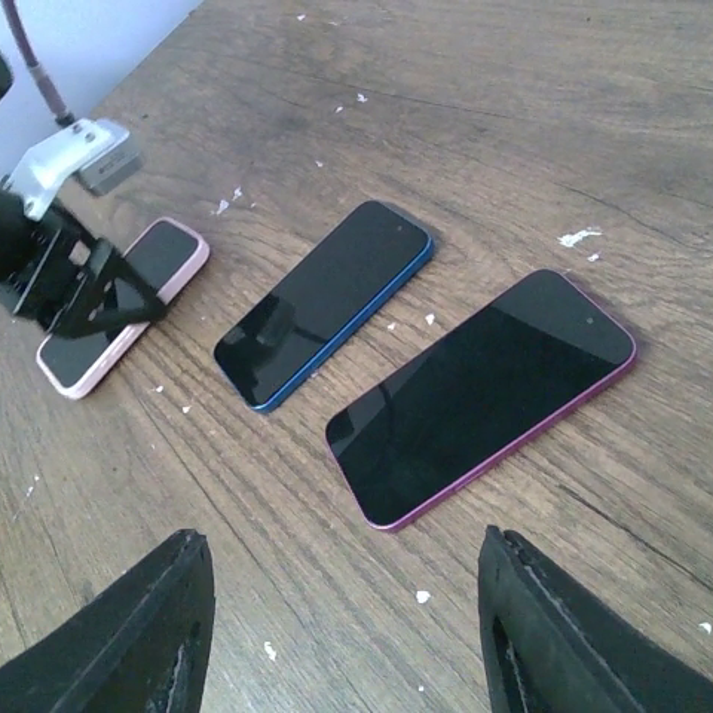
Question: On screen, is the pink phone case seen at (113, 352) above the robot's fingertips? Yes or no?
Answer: yes

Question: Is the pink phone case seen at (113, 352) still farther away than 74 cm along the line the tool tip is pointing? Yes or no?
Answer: no

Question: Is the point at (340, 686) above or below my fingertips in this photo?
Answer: below

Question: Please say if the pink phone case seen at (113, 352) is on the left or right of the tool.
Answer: left

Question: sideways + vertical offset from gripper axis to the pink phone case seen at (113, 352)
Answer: 16.8 cm left, then 10.3 cm down

